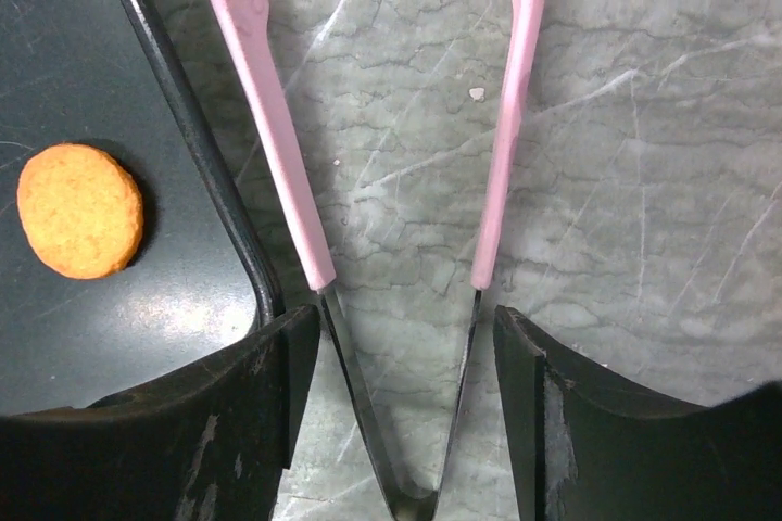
If the round orange cookie at (80, 200) were slid straight up to the top edge of the photo, would it still be in the right half?
no
Which way should the black tray at (61, 339) be pushed to move it toward the nearest side edge of the photo, left or right?
left
